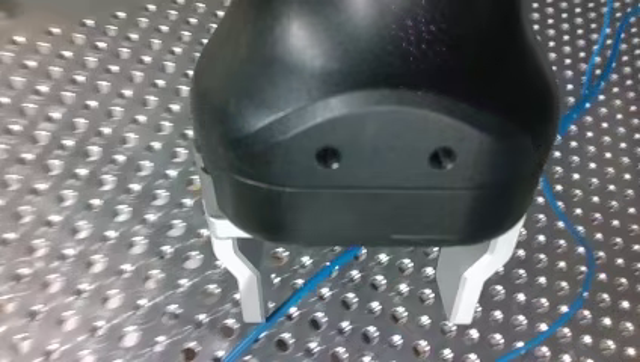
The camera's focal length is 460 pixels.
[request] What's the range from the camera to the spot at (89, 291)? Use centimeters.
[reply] 22.5
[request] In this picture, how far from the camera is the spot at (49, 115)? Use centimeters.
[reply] 24.4
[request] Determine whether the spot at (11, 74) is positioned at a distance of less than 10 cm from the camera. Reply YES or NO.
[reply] NO.
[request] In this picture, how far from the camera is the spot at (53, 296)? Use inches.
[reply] 8.7
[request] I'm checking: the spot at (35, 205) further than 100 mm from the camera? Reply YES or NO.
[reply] YES.
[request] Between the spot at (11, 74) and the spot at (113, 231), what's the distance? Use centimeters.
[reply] 10.4
